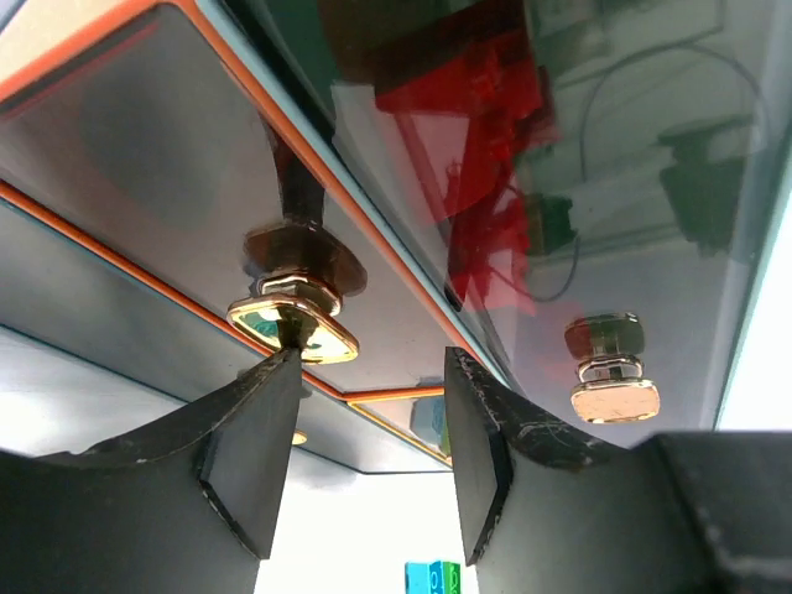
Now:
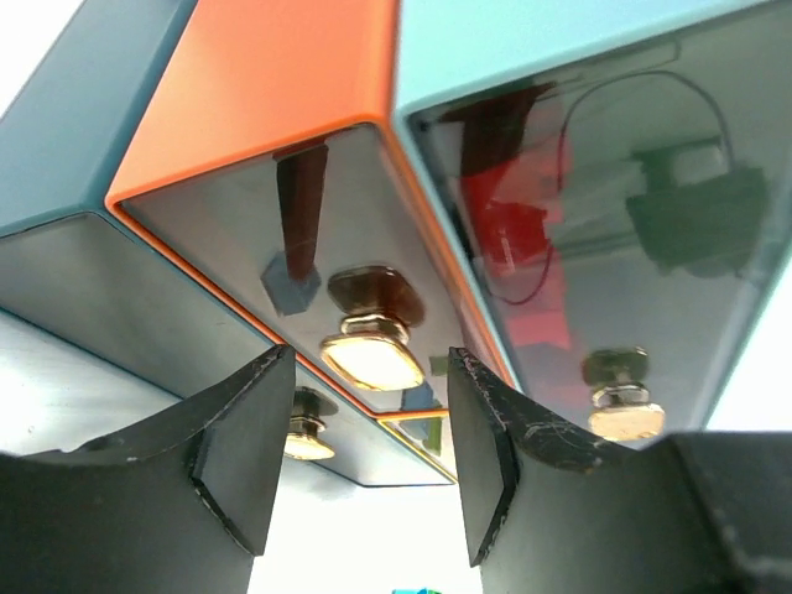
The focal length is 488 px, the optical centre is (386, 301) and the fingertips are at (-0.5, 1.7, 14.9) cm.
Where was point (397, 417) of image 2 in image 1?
[367, 399]
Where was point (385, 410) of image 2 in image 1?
[351, 390]
